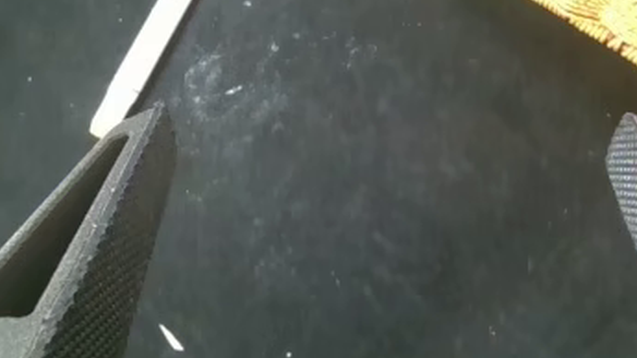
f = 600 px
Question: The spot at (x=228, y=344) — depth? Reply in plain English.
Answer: Roughly 0.336m.

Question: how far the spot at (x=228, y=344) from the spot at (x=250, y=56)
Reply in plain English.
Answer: That's roughly 0.170m.

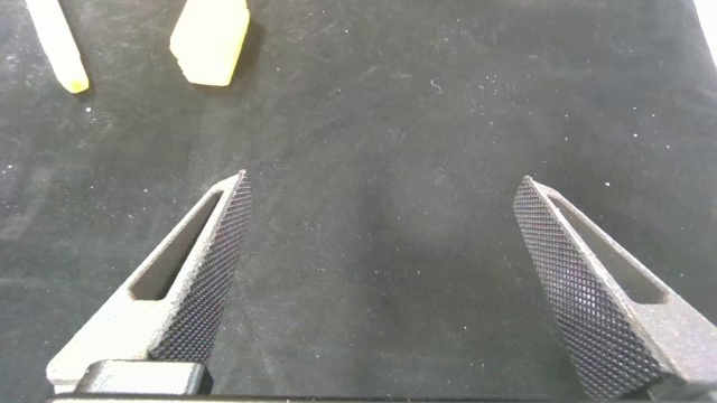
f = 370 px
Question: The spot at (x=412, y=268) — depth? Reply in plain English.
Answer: Roughly 0.201m.

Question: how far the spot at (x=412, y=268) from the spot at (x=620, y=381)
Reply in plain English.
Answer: That's roughly 0.128m.

